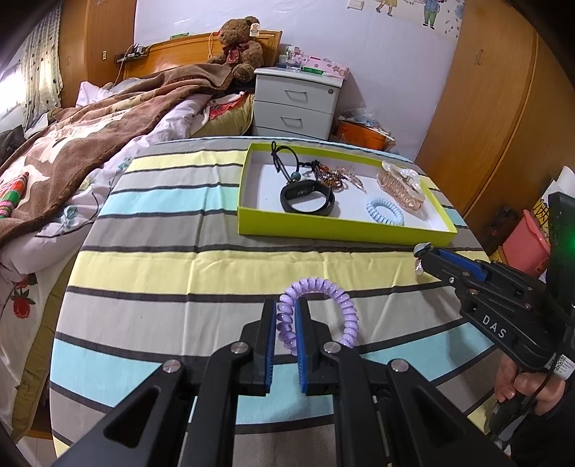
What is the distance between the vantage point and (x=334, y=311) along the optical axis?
180 millimetres

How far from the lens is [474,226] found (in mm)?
646

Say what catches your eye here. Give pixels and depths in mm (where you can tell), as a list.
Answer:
- tray [341,235]: 223 mm
- striped cloth [162,266]: 183 mm
- purple spiral hair tie [345,305]

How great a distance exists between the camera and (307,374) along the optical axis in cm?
6.8

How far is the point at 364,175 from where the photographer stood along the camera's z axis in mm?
332

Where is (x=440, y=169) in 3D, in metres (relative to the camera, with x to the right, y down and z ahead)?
(0.799, -0.401, 0.875)

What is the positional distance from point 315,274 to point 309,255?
22mm

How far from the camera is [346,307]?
13.2 centimetres

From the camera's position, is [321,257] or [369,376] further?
[321,257]

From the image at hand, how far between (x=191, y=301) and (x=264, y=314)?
3.59 inches

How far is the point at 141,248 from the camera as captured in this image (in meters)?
0.190

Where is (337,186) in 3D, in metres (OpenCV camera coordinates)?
(0.073, -0.083, 0.287)

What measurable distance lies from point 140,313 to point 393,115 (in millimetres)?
1563

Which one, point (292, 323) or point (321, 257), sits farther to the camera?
point (321, 257)

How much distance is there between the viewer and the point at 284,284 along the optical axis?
0.190 m

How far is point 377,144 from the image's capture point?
3.630 ft

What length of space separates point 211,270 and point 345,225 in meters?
0.133

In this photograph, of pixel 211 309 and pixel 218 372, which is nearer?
pixel 218 372
